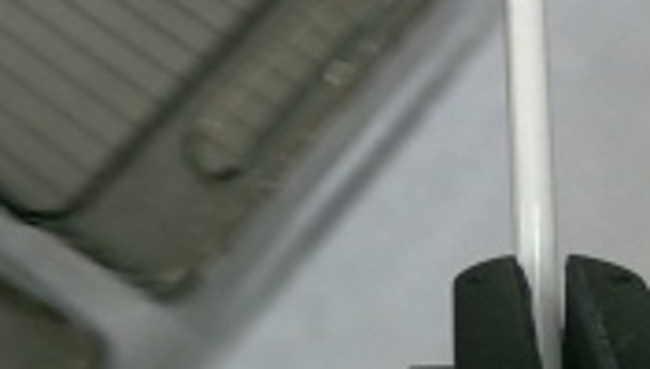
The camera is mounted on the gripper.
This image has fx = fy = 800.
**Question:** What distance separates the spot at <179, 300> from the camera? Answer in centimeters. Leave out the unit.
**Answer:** 25.0

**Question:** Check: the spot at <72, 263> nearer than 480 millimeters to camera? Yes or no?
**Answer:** yes

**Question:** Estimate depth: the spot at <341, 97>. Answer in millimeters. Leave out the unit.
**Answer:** 258

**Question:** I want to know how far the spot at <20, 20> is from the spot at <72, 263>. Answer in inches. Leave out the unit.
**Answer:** 3.4

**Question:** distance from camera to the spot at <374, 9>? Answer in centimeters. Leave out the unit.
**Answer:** 23.9

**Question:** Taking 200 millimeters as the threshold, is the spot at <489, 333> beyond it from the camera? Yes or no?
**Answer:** no

